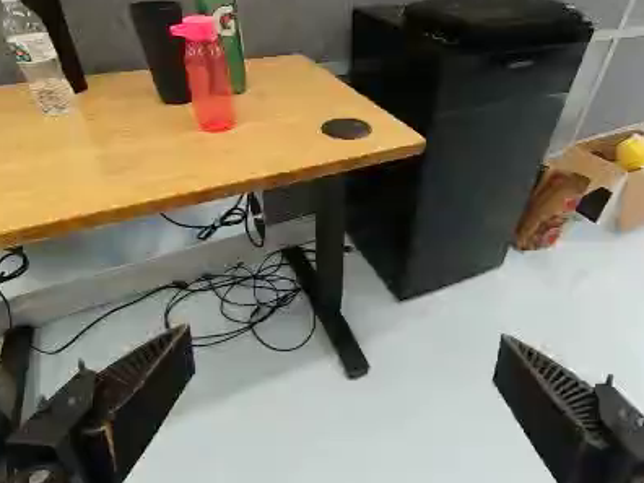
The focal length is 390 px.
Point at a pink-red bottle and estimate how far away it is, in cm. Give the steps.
Position in the image: (210, 93)
Opposite edges: (187, 78), (226, 68)
Span in pixels = sqrt((226 - 187)**2 + (78 - 68)**2) = 40 px
Real span ~ 6.8 cm
Distance from the camera = focal length * real span / span in pixels = 390 * 6.8 / 40 = 66.3 cm
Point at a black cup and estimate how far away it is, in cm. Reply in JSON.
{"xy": [158, 52], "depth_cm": 73.8}
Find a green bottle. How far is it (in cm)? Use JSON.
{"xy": [230, 25], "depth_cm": 76.8}
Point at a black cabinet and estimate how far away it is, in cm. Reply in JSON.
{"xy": [461, 156], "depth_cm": 105.8}
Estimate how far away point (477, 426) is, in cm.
102.4
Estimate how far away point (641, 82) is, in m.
2.099
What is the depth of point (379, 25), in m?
1.030
